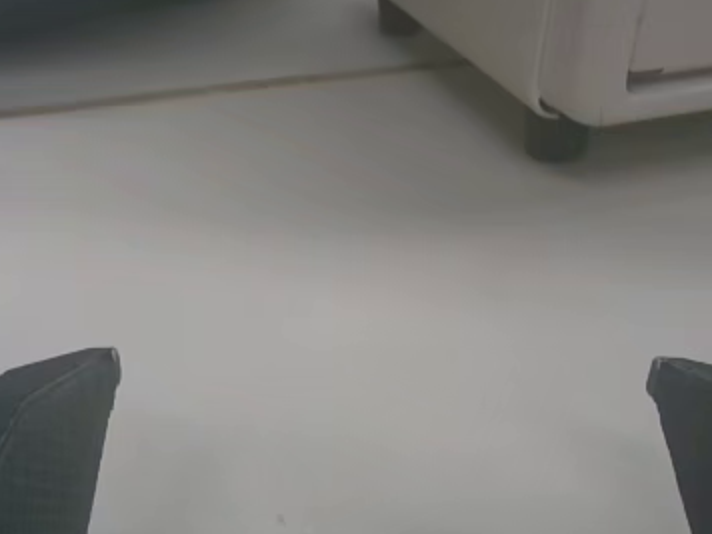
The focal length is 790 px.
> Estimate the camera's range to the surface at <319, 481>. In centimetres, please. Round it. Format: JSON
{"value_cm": 13}
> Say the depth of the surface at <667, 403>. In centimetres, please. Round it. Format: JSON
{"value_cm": 10}
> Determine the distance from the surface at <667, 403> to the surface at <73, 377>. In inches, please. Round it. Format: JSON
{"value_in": 3}
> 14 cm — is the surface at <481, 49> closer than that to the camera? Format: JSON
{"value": false}
